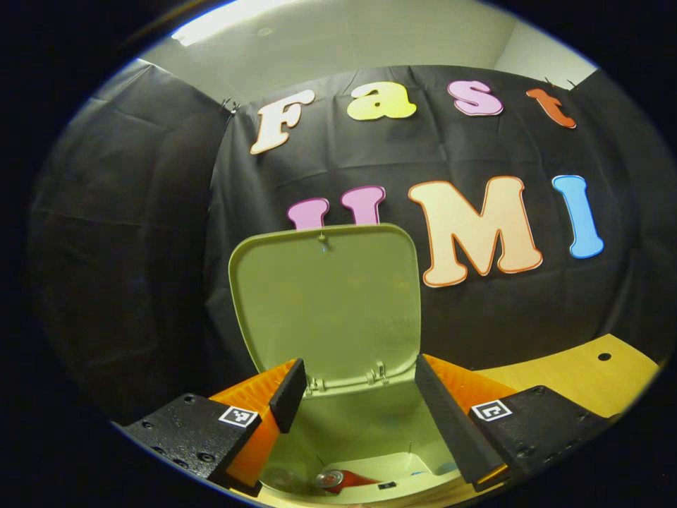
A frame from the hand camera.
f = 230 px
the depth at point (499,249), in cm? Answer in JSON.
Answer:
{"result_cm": 47.7}
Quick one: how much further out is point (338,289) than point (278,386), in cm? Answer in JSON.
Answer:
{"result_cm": 10.6}
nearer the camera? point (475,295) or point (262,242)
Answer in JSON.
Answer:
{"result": "point (262,242)"}
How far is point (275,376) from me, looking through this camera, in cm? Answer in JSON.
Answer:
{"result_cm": 11.8}
